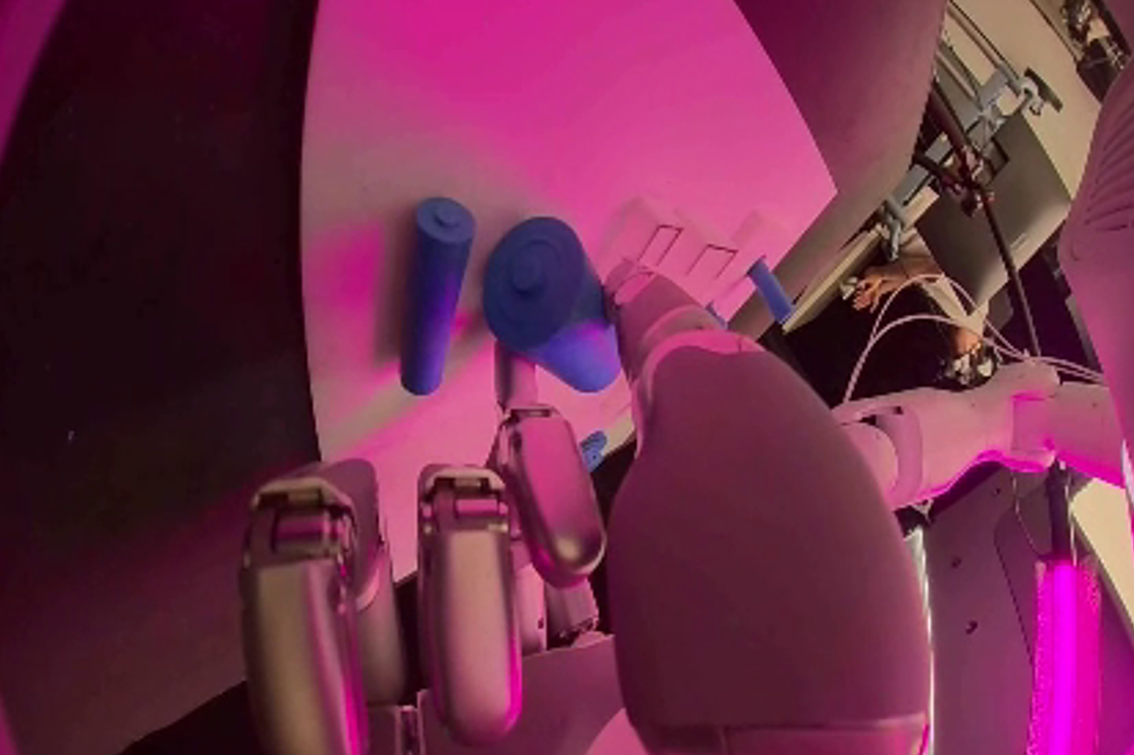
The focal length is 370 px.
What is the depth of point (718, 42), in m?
0.09
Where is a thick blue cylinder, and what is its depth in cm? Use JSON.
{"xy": [443, 229], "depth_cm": 7.2}
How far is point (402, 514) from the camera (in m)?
0.20
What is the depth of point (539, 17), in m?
0.06
